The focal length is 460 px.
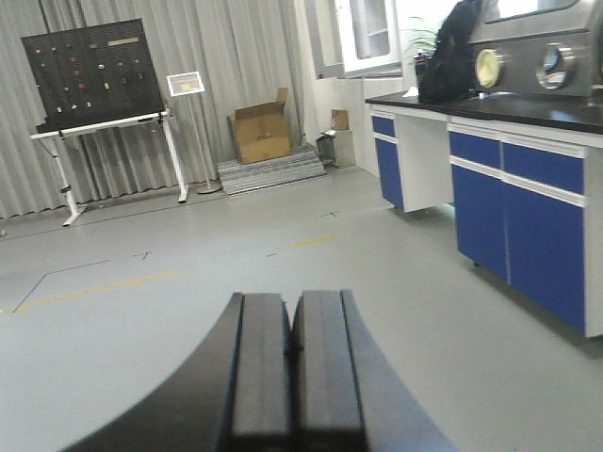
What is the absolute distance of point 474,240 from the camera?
2022 mm

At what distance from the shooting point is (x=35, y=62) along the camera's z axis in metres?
3.882

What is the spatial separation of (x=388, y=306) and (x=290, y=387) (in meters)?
1.959

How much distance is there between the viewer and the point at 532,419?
50.56 inches

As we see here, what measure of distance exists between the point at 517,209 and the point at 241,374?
1.762m

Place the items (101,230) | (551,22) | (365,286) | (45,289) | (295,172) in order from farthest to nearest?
(295,172), (101,230), (45,289), (365,286), (551,22)

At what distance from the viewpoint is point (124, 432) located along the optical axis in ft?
0.234

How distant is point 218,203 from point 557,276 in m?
2.974

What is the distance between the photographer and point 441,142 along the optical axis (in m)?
2.689

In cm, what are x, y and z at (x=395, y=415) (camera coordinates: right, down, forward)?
(1.8, 3.6, 7.9)

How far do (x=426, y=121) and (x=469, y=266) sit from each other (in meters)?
0.881

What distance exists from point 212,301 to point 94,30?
2807mm

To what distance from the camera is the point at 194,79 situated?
14.192 ft

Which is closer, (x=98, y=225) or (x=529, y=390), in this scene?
(x=529, y=390)

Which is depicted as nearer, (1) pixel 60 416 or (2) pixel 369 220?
(1) pixel 60 416

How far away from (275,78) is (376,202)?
2.154m

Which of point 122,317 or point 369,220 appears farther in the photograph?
point 369,220

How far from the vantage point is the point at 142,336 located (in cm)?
207.1

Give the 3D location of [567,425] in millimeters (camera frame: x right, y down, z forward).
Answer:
(732, 584, 1243)

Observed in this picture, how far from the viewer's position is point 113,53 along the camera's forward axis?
3.955 m

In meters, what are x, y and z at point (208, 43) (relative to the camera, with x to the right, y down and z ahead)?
(-0.836, -1.635, 4.728)

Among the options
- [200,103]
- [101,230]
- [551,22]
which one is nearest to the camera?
[551,22]

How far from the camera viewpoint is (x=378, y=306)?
1977 mm
